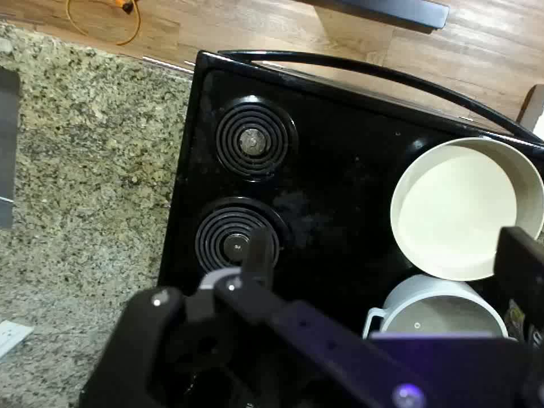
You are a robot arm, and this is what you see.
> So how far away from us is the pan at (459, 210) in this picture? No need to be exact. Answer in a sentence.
From where the picture was taken, the pan at (459, 210) is about 79 cm away.
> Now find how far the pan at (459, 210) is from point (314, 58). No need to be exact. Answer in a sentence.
Taking depth into account, point (314, 58) and the pan at (459, 210) are 43 cm apart.
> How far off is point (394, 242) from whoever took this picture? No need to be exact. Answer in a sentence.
The camera sees point (394, 242) at a depth of 84 cm.
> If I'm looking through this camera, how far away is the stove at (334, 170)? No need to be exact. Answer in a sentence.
The depth of the stove at (334, 170) is 82 cm.
